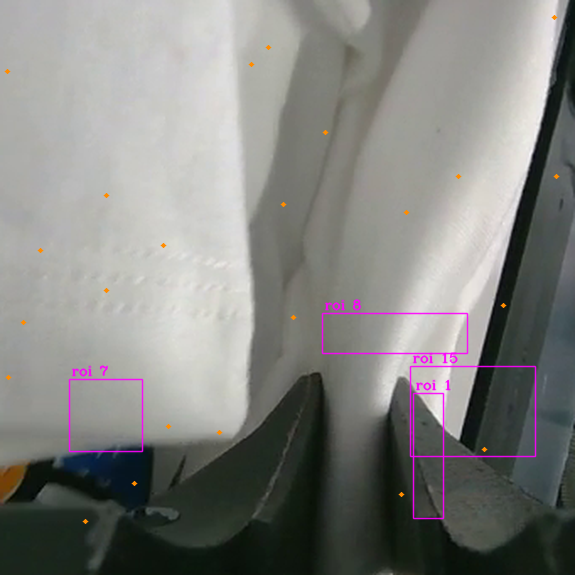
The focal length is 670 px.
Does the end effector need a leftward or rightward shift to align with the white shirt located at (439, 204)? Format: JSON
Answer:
{"result": "right"}
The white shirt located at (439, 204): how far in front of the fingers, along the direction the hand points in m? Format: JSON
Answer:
{"result_m": 0.025}
